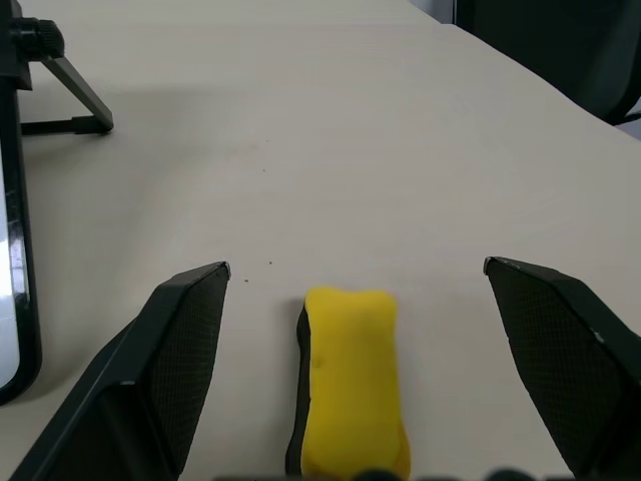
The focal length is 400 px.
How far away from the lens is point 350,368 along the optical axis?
0.130 m

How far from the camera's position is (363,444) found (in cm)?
11.6

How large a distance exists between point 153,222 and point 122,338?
0.122 m

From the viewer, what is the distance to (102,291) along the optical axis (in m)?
0.149

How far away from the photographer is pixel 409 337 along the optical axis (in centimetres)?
15.3

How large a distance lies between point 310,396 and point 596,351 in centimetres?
8.3

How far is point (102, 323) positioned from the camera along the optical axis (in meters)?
0.141

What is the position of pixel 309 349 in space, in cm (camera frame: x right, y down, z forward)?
(-0.2, 3.9, 14.1)

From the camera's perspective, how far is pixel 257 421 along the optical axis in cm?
13.4

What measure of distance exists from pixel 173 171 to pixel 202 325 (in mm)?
139

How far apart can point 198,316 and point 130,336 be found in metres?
0.016

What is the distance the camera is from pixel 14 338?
123 mm

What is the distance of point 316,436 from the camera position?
0.382 feet

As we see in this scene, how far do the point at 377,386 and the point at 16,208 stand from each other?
0.134 m

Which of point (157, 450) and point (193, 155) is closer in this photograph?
point (157, 450)

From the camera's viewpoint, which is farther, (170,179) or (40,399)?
(170,179)

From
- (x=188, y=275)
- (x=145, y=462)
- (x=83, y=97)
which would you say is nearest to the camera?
(x=145, y=462)

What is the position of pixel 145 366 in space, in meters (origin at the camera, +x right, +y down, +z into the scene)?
(-0.026, 0.019, 0.060)

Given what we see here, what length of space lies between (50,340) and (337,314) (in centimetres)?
10.1

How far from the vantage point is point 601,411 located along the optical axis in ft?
0.207

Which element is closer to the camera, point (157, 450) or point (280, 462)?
point (157, 450)

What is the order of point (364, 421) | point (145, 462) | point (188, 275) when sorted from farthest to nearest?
point (364, 421) > point (188, 275) > point (145, 462)

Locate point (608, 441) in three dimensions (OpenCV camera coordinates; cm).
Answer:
(4.7, 3.3, 6.3)
